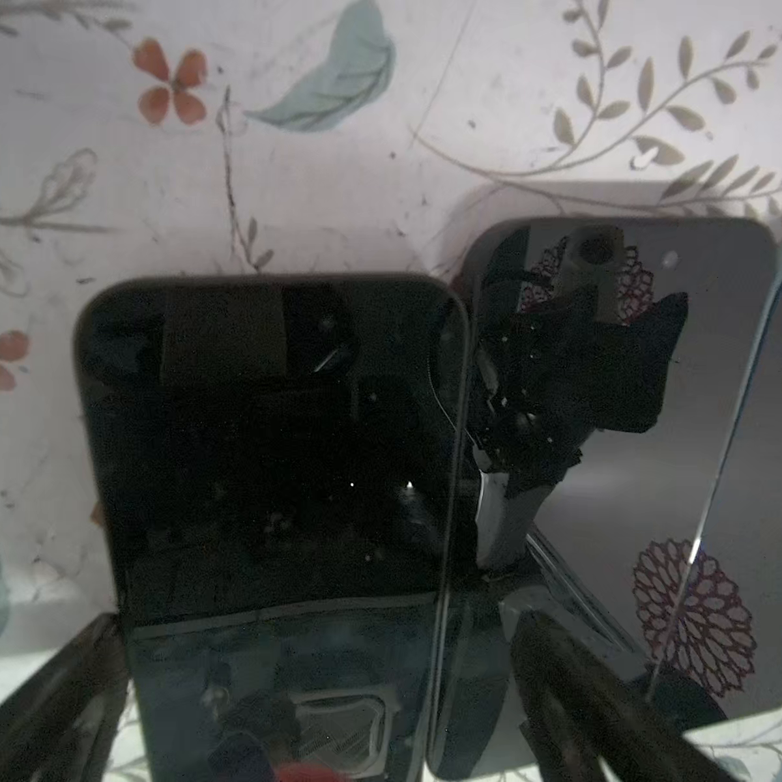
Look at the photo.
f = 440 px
What translation, sideways and vertical only, points the jaws at the black phone at column 274, row 475?
Correction is 12 millimeters to the left and 34 millimeters up.

how far forward must the claw go to be level with the black phone at column 274, row 475
8 millimeters from the fingertips.

